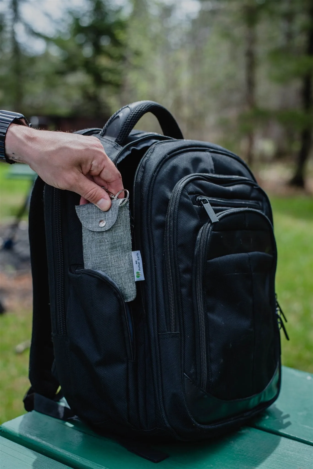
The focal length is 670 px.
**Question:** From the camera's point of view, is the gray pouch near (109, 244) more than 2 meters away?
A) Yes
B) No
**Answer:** B

